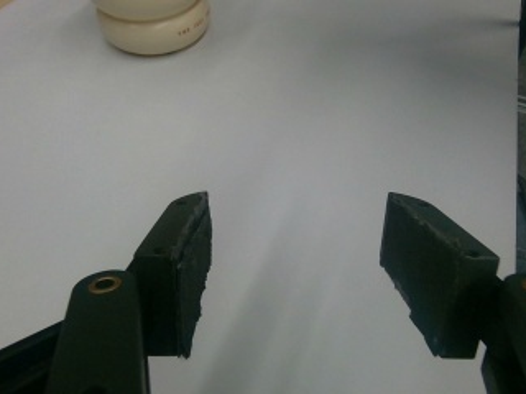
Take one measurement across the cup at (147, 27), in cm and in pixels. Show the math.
Actual size: about 9.0 cm
Edges: (101, 27), (206, 27)
Size in pixels = 206 - 101 = 105 px
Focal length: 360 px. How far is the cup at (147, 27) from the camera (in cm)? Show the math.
Distance from the camera = focal length * actual size / size in pixels = 360 * 9.0 / 105 = 30.9 cm
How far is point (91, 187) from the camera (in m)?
0.238
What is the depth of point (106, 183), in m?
0.240
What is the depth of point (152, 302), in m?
0.073
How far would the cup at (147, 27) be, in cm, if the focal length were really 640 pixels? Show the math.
Distance from the camera = focal length * actual size / size in pixels = 640 * 9.0 / 105 = 54.9 cm
